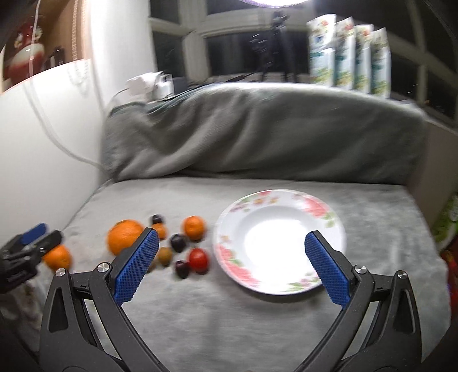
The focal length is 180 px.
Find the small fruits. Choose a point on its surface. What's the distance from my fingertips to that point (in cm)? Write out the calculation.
Where the fingertips would meet: pixel (232, 229), depth ≈ 12.9 cm
Small fruits: pixel (178, 241), depth ≈ 24.5 cm
Forward = object depth − fingertip depth = 24.5 − 12.9 = 11.6 cm
Right of the fingertips ≈ -7.9 cm
Down from the fingertips ≈ 5.5 cm
Straight-line distance = √(forward² + right² + down²) = √(11.6² + (-7.9)² + 5.5²) = 15.1 cm
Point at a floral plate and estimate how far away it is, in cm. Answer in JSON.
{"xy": [238, 212], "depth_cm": 27.2}
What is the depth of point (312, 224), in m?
0.24
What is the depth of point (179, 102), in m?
0.33
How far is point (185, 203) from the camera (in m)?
0.34
